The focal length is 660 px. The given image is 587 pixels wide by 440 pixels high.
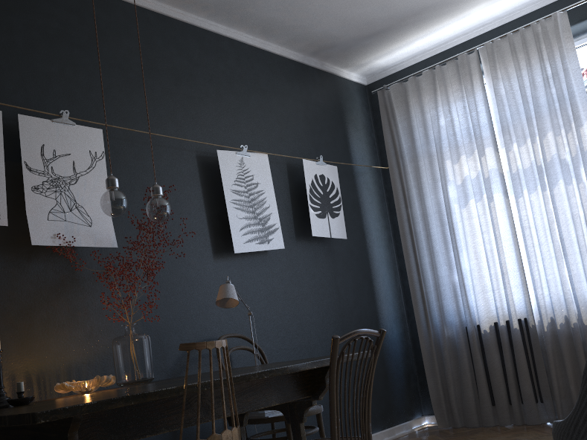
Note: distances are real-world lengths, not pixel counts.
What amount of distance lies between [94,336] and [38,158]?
0.91m

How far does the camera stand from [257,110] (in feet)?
15.3

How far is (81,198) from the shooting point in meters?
3.33

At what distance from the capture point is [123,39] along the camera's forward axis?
3.91 metres

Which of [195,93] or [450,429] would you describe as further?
[450,429]

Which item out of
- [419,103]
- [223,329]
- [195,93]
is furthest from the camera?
[419,103]

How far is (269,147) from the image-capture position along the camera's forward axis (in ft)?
15.3

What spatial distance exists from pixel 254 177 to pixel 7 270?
173 centimetres

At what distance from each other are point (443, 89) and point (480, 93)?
0.30m

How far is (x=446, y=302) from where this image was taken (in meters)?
5.07

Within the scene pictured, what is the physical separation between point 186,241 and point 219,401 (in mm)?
1535

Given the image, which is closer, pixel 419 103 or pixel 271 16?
pixel 271 16

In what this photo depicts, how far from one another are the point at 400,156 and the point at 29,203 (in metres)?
3.14

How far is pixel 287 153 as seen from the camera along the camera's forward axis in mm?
4796

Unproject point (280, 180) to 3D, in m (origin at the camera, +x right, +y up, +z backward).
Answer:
(-0.09, 0.28, -4.67)

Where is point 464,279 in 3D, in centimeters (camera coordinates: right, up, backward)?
(130, -45, -498)

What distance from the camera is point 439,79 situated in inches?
203

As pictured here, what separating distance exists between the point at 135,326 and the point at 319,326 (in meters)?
1.52

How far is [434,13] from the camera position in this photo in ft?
15.8

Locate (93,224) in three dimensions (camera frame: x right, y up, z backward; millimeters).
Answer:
(-1003, -25, -3332)

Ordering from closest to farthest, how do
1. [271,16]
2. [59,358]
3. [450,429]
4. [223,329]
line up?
[59,358] → [223,329] → [271,16] → [450,429]

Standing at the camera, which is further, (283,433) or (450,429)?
(450,429)

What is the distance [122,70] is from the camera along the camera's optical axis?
12.6ft
